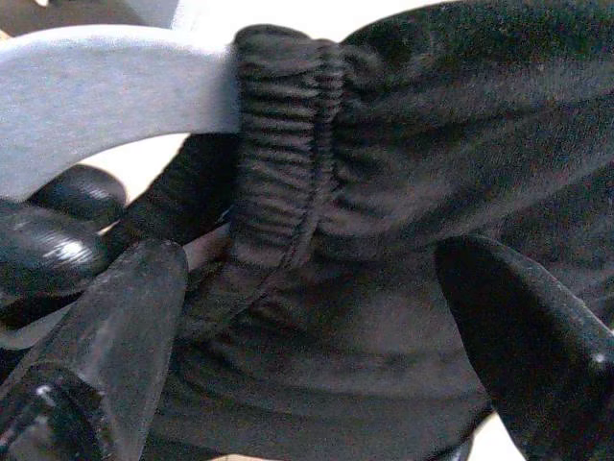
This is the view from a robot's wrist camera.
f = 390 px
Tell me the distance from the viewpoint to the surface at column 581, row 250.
112 mm
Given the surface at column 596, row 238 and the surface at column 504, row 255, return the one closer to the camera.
the surface at column 504, row 255
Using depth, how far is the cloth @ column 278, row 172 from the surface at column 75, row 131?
46 mm
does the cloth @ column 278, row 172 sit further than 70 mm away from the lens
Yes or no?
yes
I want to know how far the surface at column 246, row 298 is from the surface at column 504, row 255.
68 mm
